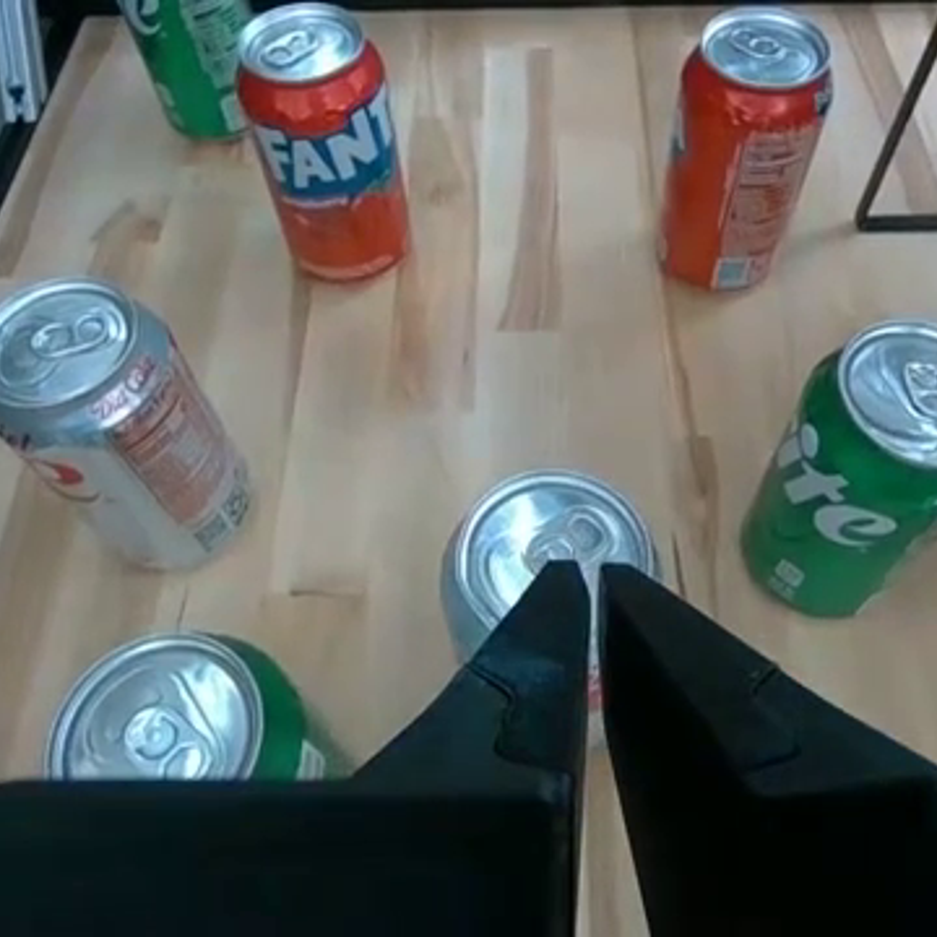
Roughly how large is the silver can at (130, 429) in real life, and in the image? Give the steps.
Actual span ≈ 12.4 cm
Edge pixels: (2, 301), (232, 531)
Span in pixels = √((232 − 2)² + (531 − 301)²) = 325 px
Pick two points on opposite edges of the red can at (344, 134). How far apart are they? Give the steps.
Actual span ≈ 6.0 cm
Edge pixels: (263, 162), (389, 120)
Span in pixels = √((389 − 263)² + (162 − 120)²) = 133 px
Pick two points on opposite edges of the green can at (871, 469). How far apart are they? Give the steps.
Actual span ≈ 6.1 cm
Edge pixels: (800, 398), (936, 534)
Span in pixels = √((936 − 800)² + (534 − 398)²) = 192 px
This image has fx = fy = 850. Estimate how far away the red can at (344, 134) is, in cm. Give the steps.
Depth = focal length × actual span ÷ span in pixels = 850 × 6.0 ÷ 133 = 38.3 cm
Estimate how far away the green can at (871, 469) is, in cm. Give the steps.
Depth = focal length × actual span ÷ span in pixels = 850 × 6.1 ÷ 192 = 27.0 cm
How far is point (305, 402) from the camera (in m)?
0.410
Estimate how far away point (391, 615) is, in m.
0.354
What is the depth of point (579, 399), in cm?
40.9
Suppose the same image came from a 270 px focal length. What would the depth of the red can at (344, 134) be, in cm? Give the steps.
Depth = focal length × actual span ÷ span in pixels = 270 × 6.0 ÷ 133 = 12.2 cm
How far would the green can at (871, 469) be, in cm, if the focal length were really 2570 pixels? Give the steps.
Depth = focal length × actual span ÷ span in pixels = 2570 × 6.1 ÷ 192 = 81.7 cm
